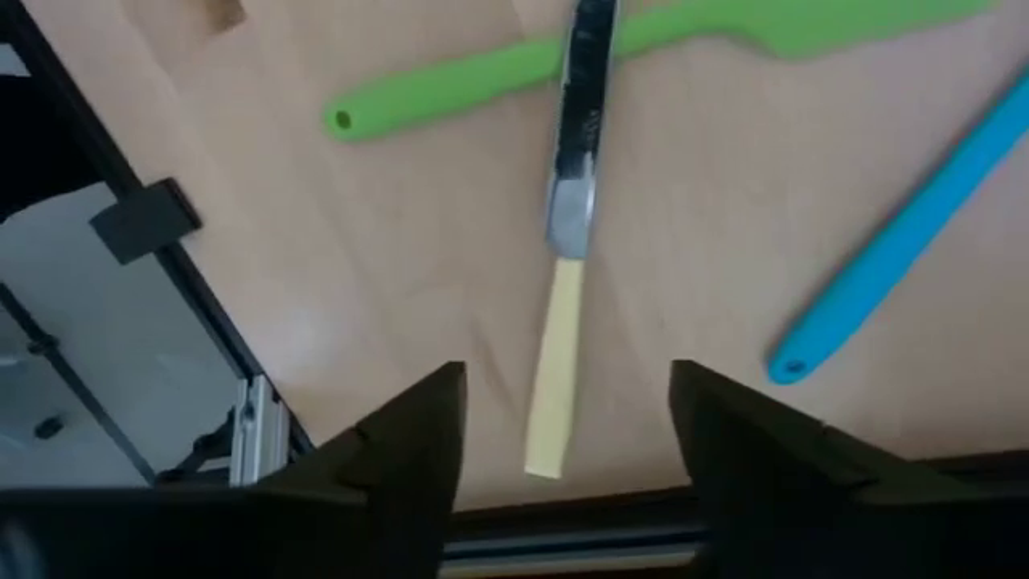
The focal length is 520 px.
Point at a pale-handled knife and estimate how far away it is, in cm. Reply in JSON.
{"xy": [587, 57], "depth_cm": 16.1}
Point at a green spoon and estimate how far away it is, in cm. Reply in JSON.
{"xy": [798, 26], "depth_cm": 15.2}
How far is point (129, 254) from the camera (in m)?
0.232
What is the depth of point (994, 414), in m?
0.195
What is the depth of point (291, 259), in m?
0.236
